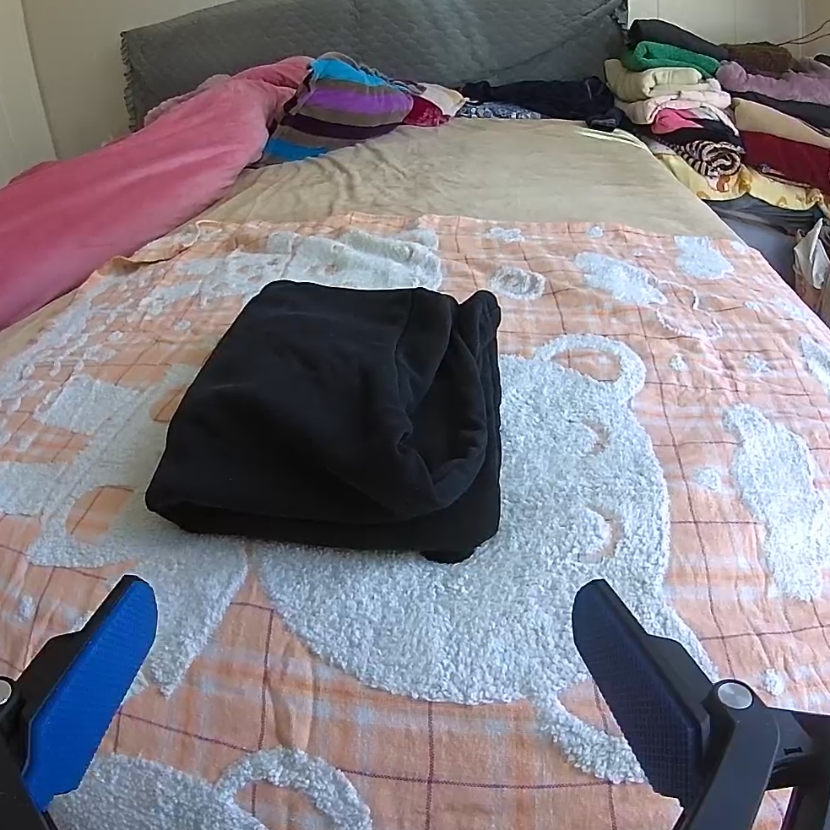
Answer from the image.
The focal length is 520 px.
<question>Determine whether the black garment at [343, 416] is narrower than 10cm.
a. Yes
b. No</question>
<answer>b. No</answer>
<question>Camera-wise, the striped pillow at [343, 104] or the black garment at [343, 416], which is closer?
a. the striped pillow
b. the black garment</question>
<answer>b. the black garment</answer>
